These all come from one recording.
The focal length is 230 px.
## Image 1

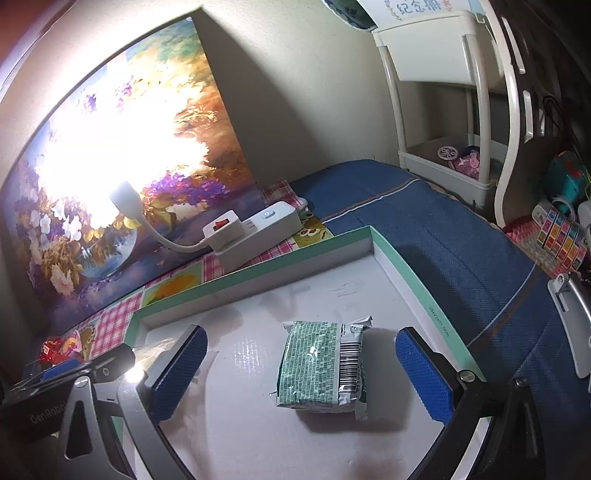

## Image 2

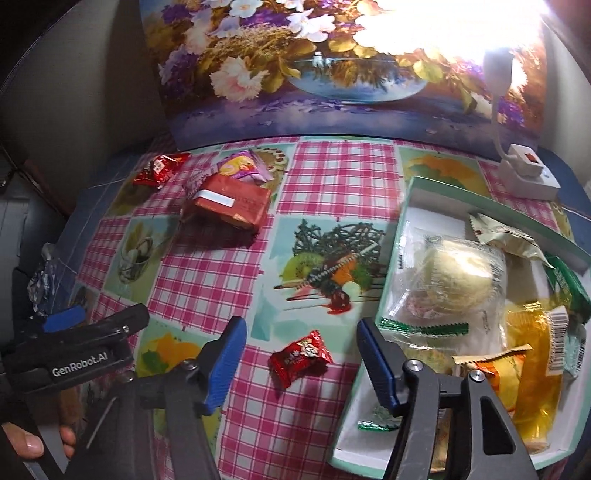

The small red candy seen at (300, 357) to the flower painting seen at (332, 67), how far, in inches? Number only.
11.9

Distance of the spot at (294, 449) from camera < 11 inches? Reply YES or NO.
YES

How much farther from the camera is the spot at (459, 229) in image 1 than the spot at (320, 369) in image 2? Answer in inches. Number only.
2.5

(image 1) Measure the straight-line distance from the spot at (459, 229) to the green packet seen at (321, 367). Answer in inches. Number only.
8.6

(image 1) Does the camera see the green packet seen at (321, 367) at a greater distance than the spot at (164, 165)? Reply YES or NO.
NO

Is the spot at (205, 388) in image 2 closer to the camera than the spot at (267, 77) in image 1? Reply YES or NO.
YES

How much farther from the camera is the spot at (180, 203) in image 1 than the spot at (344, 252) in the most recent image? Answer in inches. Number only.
3.8

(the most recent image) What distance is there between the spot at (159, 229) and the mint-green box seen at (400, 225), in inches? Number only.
10.8

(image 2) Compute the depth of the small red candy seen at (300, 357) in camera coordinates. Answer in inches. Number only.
5.6

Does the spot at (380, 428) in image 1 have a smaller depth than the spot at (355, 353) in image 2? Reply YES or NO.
YES

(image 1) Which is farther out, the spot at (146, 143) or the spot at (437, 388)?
spot at (146, 143)

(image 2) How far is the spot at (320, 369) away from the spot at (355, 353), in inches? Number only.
1.1

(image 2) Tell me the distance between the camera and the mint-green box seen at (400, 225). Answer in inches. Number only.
6.3

